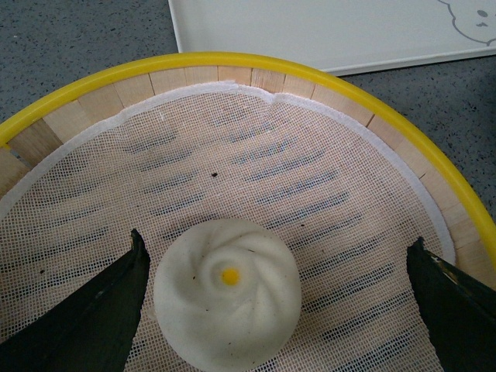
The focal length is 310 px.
- pointing at the yellow-rimmed steamer basket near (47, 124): required horizontal and vertical move
Answer in centimeters.
- Adjust 9.8 centimetres to the left and 2.7 centimetres up.
- What is the forward (approach-axis) distance from the jaw tips to the yellow-rimmed steamer basket in centimeters?
- 5.6 centimetres from the fingertips.
